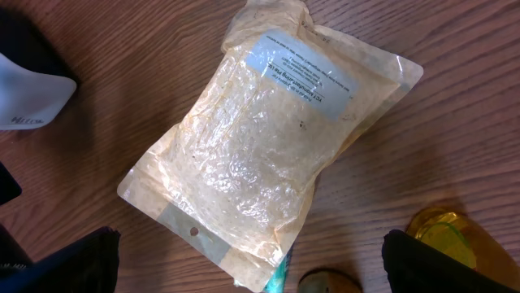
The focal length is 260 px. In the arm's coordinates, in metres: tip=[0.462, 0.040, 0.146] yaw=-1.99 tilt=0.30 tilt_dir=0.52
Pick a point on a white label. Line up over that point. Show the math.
White label: pixel (282, 58)
Spot straight below the gripper: (294, 156)
Gap right in the image: about -0.010 m
Gap up in the image: about 0.070 m
Image right, in the arm's axes = (cos(yaw), sin(yaw)) = (cos(-1.99), sin(-1.99)) = (-0.407, -0.913)
Image up, in the arm's axes = (-sin(yaw), cos(yaw)) = (0.913, -0.407)
Move = gap right * image right + gap up * image up = -0.010 * (-0.407, -0.913) + 0.070 * (0.913, -0.407) = (0.068, -0.019) m
New position = tip + move = (0.462, 0.040) + (0.068, -0.019) = (0.530, 0.021) m
Distance to move = sqrt(0.068^2 + (-0.019)^2) = 0.071 m
Already lined up (within 0.02 m)? 0.071 >= 0.02, so no
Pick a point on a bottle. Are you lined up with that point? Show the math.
Bottle: pixel (441, 228)
Spot straight below the gripper: (294, 156)
Gap right in the image: about 0.111 m
Gap up in the image: about -0.051 m
Image right, in the arm's axes = (cos(yaw), sin(yaw)) = (cos(-1.99), sin(-1.99)) = (-0.407, -0.913)
Image up, in the arm's axes = (-sin(yaw), cos(yaw)) = (0.913, -0.407)
Move = gap right * image right + gap up * image up = 0.111 * (-0.407, -0.913) + (-0.051) * (0.913, -0.407) = (-0.092, -0.081) m
New position = tip + move = (0.462, 0.040) + (-0.092, -0.081) = (0.370, -0.041) m
Distance to move = sqrt((-0.092)^2 + (-0.081)^2) = 0.123 m
Lined up (within 0.02 m)? 0.123 >= 0.02, so no
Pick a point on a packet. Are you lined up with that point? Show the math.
Packet: pixel (305, 85)
Spot straight below the gripper: (294, 156)
Gap right in the image: about 0.006 m
Gap up in the image: about 0.052 m
Image right, in the arm's axes = (cos(yaw), sin(yaw)) = (cos(-1.99), sin(-1.99)) = (-0.407, -0.913)
Image up, in the arm's axes = (-sin(yaw), cos(yaw)) = (0.913, -0.407)
Move = gap right * image right + gap up * image up = 0.006 * (-0.407, -0.913) + 0.052 * (0.913, -0.407) = (0.045, -0.027) m
New position = tip + move = (0.462, 0.040) + (0.045, -0.027) = (0.507, 0.013) m
Distance to move = sqrt(0.045^2 + (-0.027)^2) = 0.052 m
Lined up (within 0.02 m)? 0.052 >= 0.02, so no
